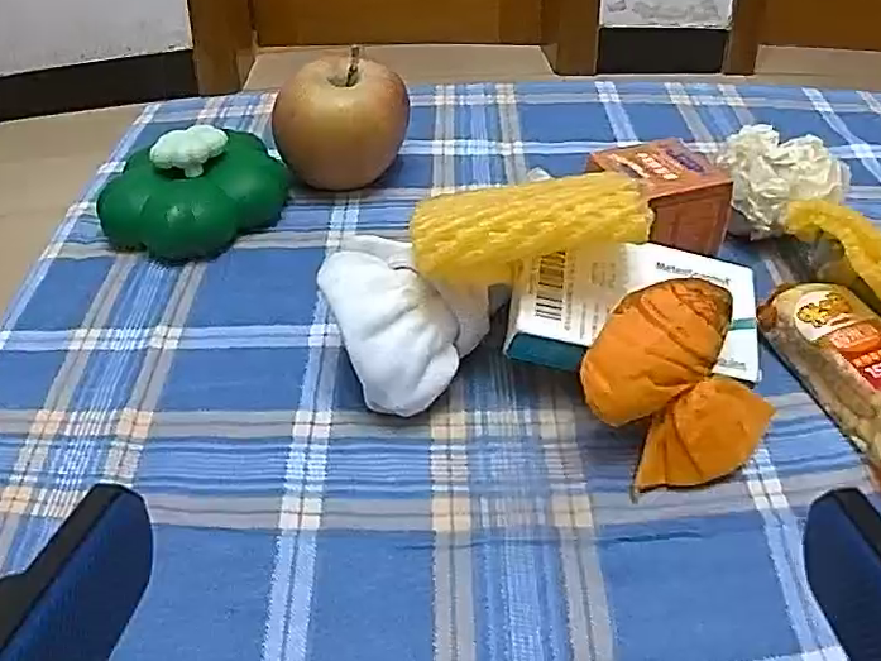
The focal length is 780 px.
How wide does the hand have to open to take the apple? In inches, please.
approx. 2.5 in
In this picture, how far from the camera is the green flower-shaped container? In inches, please.
approx. 12.9 in
The apple or the small orange carton, farther from camera?
the apple
